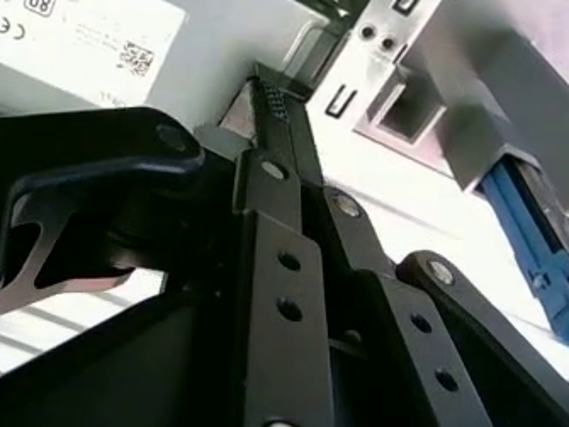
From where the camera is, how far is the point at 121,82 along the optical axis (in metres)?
0.213

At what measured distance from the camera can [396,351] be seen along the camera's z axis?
0.093m

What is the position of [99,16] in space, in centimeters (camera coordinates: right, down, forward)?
(-5.7, -6.1, 20.0)

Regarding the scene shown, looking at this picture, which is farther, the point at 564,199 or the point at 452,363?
the point at 564,199

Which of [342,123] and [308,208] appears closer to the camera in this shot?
[308,208]

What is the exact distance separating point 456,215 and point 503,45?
0.393ft

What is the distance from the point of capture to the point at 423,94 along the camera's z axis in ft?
1.192

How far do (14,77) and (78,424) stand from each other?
0.560 ft

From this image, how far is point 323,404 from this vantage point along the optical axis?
7.6 cm

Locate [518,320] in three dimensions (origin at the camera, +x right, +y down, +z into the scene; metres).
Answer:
(0.167, 0.076, 0.507)

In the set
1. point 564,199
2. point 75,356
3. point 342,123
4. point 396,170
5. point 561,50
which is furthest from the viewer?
point 396,170

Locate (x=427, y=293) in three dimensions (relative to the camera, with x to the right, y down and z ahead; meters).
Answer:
(0.024, 0.014, 0.121)

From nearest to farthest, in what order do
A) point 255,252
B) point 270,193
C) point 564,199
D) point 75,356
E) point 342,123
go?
1. point 75,356
2. point 255,252
3. point 270,193
4. point 342,123
5. point 564,199

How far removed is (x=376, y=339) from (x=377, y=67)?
0.393 feet

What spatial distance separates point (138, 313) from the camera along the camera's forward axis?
3.41 inches

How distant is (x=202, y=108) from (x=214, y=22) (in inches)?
1.16

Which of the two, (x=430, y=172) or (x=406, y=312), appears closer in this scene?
(x=406, y=312)

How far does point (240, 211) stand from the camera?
108mm

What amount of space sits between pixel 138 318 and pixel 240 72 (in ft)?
0.463

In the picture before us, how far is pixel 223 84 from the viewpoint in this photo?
0.215 m

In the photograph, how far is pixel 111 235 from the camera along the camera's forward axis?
0.357 ft

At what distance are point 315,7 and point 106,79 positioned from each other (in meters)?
0.070

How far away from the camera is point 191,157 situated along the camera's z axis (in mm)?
115
